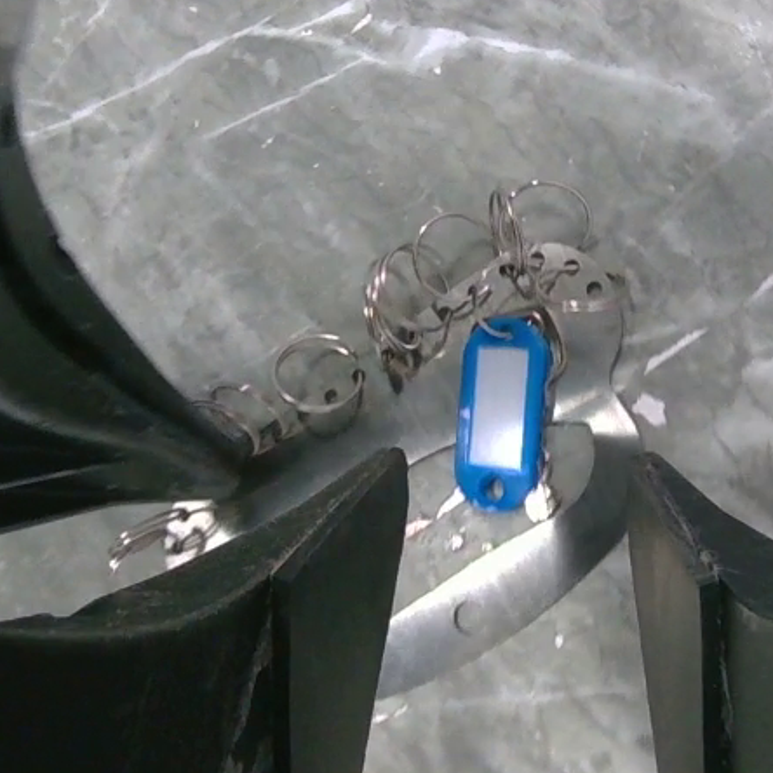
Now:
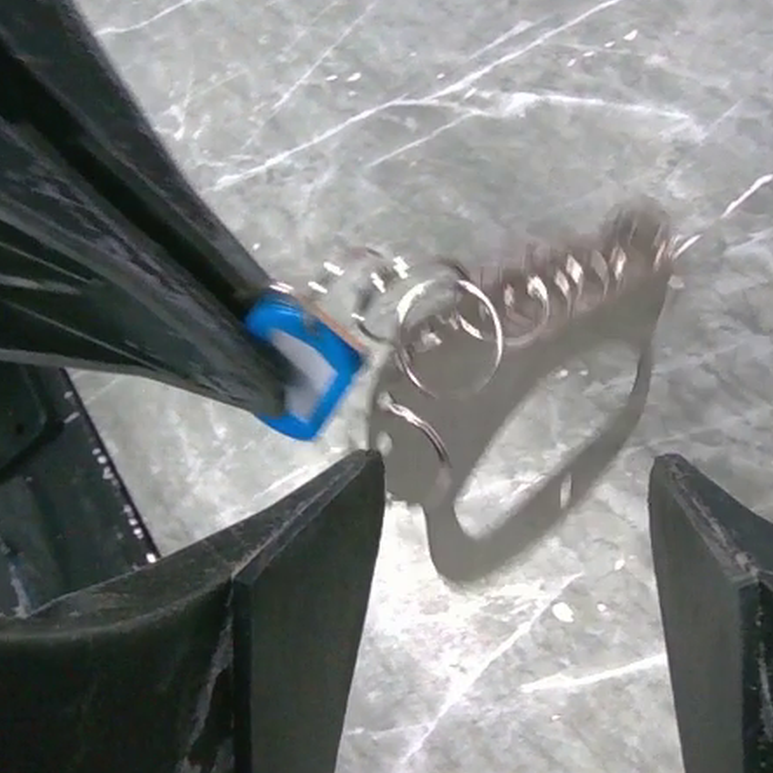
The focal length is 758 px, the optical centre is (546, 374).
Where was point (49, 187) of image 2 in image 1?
moved
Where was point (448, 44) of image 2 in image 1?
out of view
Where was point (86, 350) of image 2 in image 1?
moved
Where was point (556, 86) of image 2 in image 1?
[496, 21]
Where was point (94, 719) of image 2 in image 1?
on the gripper
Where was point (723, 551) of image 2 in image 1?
on the gripper
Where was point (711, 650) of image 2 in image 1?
on the gripper
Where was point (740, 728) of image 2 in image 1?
on the gripper
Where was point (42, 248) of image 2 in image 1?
moved
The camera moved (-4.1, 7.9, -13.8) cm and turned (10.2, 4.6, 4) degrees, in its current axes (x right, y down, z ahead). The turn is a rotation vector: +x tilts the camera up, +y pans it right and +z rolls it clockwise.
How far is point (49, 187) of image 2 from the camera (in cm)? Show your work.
In image 1: it moved, so can't triangulate
Depth: about 11.4 cm
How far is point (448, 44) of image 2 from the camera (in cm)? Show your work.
In image 1: out of view, so can't triangulate
Depth: about 38.2 cm
